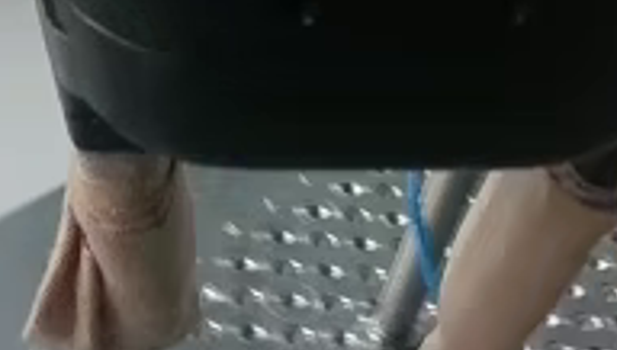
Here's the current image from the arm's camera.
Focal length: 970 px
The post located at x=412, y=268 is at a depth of 271 mm.
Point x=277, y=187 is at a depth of 341 mm.
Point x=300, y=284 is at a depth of 306 mm.
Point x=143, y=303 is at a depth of 141 mm.
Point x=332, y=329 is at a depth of 294 mm.
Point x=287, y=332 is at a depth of 290 mm.
